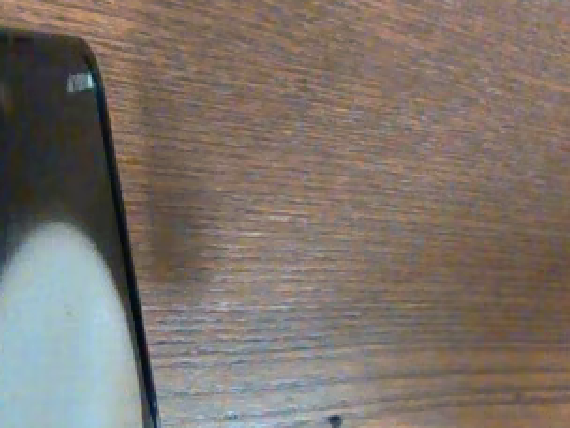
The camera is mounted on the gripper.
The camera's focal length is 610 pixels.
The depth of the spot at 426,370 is 15 cm.
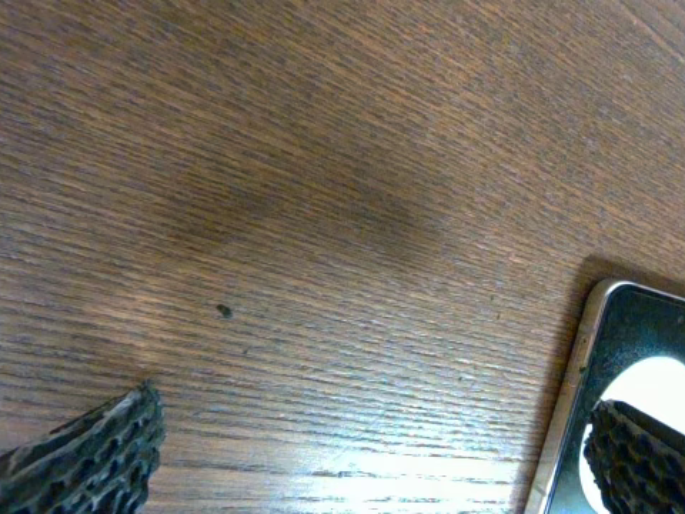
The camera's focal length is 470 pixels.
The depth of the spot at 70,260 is 10 cm.
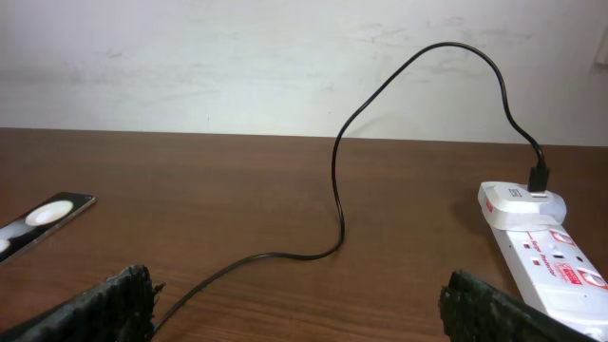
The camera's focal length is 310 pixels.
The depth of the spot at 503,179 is 46 cm.
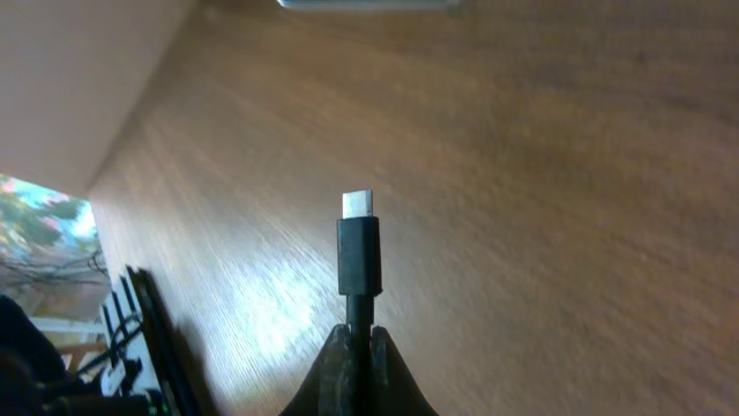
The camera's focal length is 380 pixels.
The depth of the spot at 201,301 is 33 cm.
